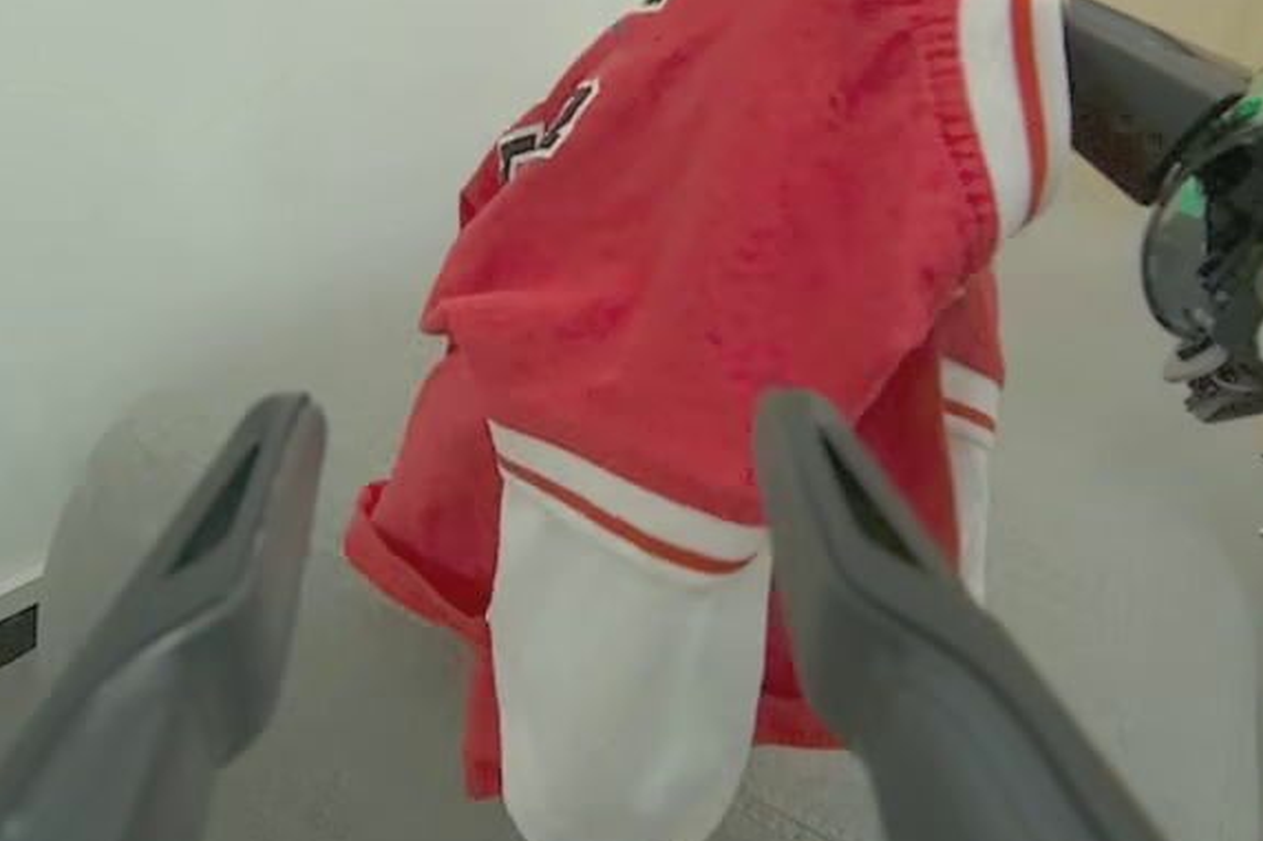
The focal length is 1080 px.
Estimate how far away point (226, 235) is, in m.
0.867
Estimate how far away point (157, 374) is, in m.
0.856
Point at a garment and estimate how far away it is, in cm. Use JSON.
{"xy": [749, 199], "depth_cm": 20.3}
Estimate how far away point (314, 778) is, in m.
0.460
